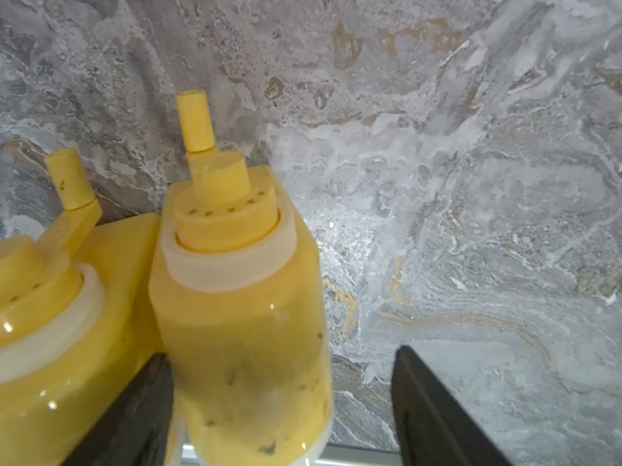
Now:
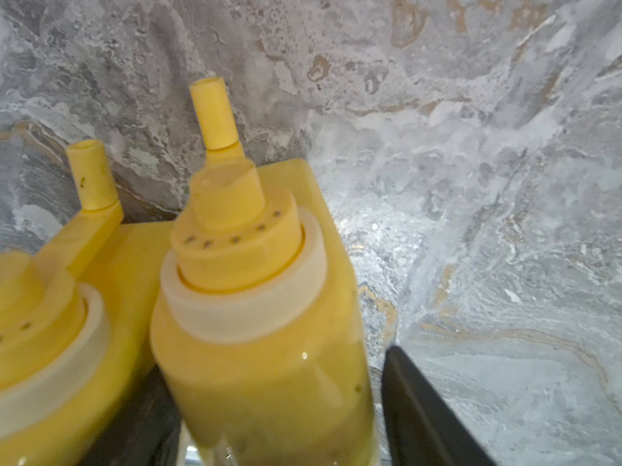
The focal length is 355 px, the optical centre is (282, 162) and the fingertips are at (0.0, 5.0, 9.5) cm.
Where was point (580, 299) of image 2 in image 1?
[517, 283]
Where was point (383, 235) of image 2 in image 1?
[340, 232]
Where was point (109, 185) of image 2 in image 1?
[87, 187]
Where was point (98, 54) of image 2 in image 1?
[81, 80]
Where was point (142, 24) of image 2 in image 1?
[120, 54]
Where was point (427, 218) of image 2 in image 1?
[376, 215]
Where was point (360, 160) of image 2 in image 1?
[314, 166]
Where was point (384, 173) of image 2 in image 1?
[336, 177]
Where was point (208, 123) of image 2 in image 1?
[191, 128]
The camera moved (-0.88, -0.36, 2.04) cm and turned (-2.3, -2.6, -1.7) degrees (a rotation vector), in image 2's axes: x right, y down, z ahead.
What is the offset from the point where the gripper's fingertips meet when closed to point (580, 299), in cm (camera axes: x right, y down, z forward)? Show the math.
Same point in image 1: (517, 283)
Lens distortion: small
Without the rotation = (517, 283) rotated by (2.3, 2.6, 1.7) degrees = (534, 278)
Disparity in x = 534 - 580 = -46 px
Pixels from centre = 534 - 282 = 252 px
Depth = (focal length × move right - pixels from centre × move ahead) / disparity = (355 × (-0.88) - 252 × 2.04) / (-46) = (-312.4 - 514.08) / (-46) = -826.48 / (-46) = 18.0 cm
Right of the camera ≈ 15.2 cm
Down from the camera ≈ 6.5 cm
Offset = (right, down, depth) - fingertips = (15.2, 6.5, 18.0) - (0.0, 5.0, 9.5) = (15.2, 1.5, 8.5) cm
Is that point where the fingertips would close? no
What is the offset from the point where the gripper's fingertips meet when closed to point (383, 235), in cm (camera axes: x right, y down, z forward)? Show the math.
Same point in image 1: (340, 232)
Lens distortion: small
Without the rotation = (340, 232) rotated by (2.3, 2.6, 1.7) degrees = (354, 220)
Disparity in x = 354 - 383 = -29 px
Pixels from centre = 354 - 282 = 72 px
Depth = (focal length × move right - pixels from centre × move ahead) / disparity = (355 × (-0.88) - 72 × 2.04) / (-29) = (-312.4 - 146.88) / (-29) = -459.28 / (-29) = 15.8 cm
Right of the camera ≈ 4.5 cm
Down from the camera ≈ 3.0 cm
Offset = (right, down, depth) - fingertips = (4.5, 3.0, 15.8) - (0.0, 5.0, 9.5) = (4.5, -2.0, 6.3) cm
Is that point where the fingertips would close? no
